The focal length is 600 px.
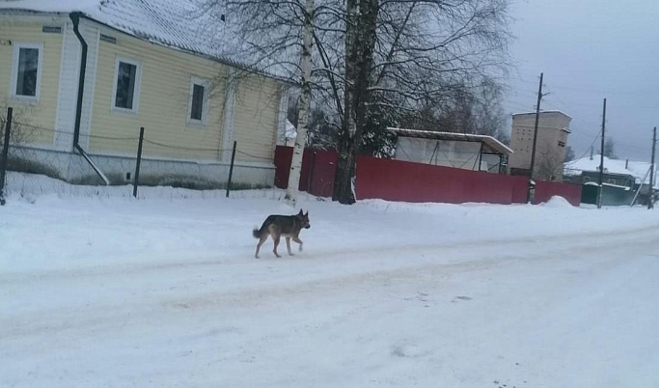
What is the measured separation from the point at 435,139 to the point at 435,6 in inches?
801

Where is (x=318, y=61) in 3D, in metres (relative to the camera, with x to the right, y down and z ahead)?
(-0.32, -4.02, 18.27)

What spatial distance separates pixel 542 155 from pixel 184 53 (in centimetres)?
5407

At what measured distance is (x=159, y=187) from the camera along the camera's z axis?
17250 millimetres

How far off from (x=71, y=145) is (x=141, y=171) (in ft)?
8.19

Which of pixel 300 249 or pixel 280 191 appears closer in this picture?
pixel 300 249

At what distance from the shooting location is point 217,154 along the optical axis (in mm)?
21422

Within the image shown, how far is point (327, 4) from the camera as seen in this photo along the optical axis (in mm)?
16672

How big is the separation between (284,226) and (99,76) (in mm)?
9061

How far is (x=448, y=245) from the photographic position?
14141mm

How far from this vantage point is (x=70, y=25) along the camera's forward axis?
15.9 m

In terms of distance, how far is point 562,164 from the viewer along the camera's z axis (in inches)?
2675

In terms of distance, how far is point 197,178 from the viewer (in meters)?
20.0

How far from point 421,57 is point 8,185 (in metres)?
11.2

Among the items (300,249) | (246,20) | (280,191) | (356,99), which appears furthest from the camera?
(280,191)

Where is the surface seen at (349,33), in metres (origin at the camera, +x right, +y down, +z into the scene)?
(0.57, -4.49, 16.84)

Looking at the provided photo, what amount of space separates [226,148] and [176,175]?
113 inches

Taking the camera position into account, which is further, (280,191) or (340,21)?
(280,191)

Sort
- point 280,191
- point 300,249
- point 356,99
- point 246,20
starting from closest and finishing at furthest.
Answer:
point 300,249 → point 246,20 → point 356,99 → point 280,191

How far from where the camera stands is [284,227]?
10469 mm

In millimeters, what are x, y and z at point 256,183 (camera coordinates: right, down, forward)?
(-2789, -385, 22906)

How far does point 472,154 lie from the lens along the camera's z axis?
3934cm
